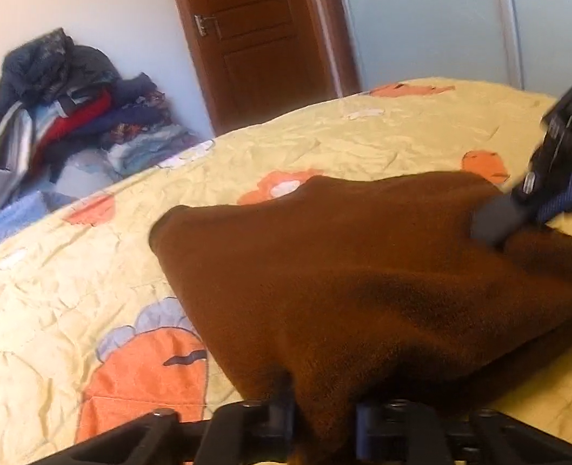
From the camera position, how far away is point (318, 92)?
2.605 meters

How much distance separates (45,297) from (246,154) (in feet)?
1.051

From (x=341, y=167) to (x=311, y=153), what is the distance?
75 millimetres

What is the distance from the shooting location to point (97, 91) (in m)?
1.661

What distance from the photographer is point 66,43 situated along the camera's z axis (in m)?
1.718

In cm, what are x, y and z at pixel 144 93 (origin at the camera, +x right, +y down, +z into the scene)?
(-74.8, -74.4, 196.0)

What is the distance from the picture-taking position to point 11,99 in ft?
4.918

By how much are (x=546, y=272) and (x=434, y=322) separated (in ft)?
0.221

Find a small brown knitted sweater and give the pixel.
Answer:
(373, 273)

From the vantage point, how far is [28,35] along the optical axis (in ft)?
5.646

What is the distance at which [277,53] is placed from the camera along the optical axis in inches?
94.42

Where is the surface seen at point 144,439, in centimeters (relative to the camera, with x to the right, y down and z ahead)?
(-3.2, 4.4, 7.7)

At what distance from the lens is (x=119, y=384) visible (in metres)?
0.211

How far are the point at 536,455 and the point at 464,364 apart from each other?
0.069 m

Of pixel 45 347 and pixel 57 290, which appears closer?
pixel 45 347

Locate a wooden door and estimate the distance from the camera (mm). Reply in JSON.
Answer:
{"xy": [254, 19], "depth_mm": 2265}

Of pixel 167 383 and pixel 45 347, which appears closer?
pixel 167 383

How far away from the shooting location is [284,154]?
1.663 ft

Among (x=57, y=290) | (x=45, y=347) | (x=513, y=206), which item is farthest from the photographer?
(x=57, y=290)
